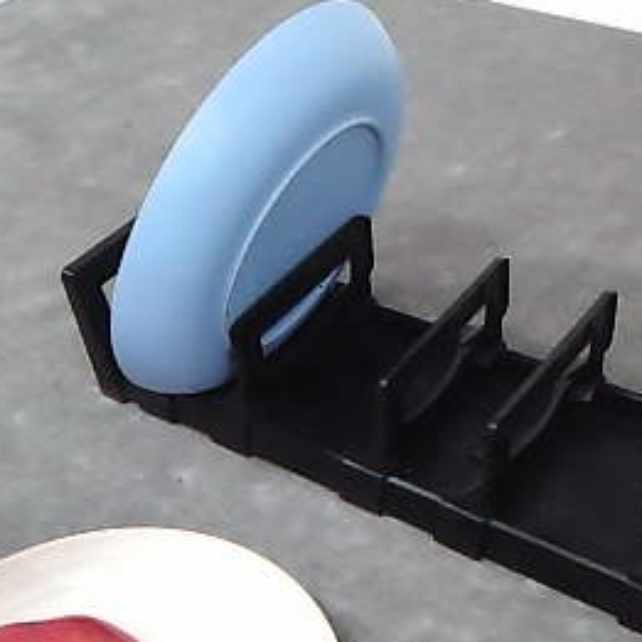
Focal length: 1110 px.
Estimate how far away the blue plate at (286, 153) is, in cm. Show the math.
Actual size: about 18.1 cm
Edge pixels: (116, 354), (388, 40)
Size in the image = sqrt((388 - 116)^2 + (354 - 40)^2) = 415 px
Depth = focal length * actual size / size in the image = 1110 * 18.1 / 415 = 48.4 cm
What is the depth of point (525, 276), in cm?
62.9
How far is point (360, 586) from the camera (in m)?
0.483
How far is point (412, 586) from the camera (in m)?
0.480
